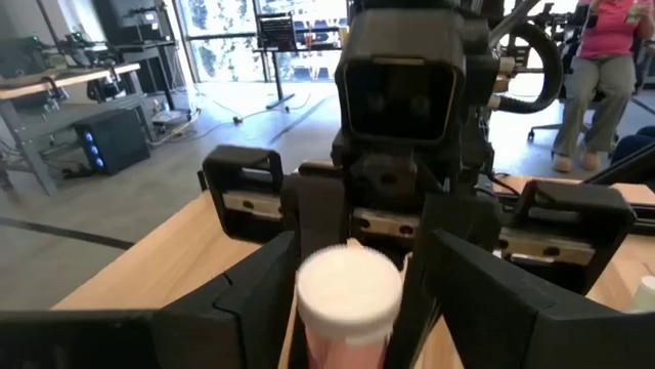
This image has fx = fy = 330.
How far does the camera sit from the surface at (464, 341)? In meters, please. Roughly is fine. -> About 0.08m.
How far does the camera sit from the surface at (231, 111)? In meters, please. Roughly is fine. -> About 4.33m.
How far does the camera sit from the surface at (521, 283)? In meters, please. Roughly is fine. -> About 0.07m.
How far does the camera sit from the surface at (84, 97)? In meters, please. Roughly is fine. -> About 3.22m.
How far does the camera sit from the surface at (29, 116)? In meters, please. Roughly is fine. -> About 2.76m.
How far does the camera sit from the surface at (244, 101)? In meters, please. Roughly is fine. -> About 4.57m.
